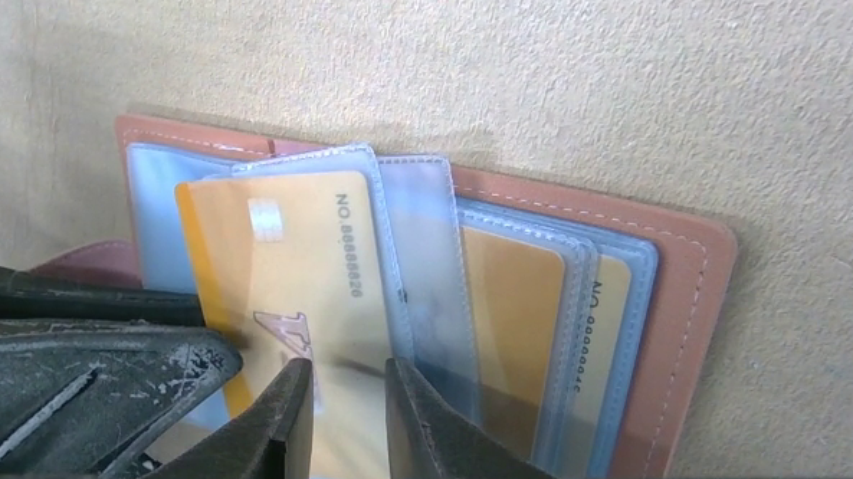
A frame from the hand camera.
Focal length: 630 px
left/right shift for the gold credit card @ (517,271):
Right 1.3 inches
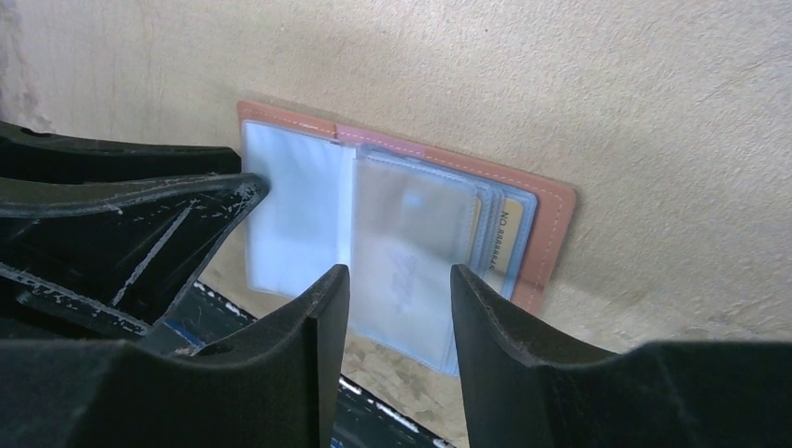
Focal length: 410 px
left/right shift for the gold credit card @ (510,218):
Right 1.7 inches
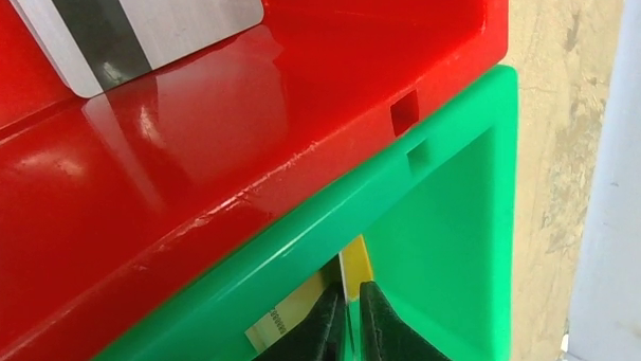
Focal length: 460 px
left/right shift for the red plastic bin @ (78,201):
Left 1.8 inches
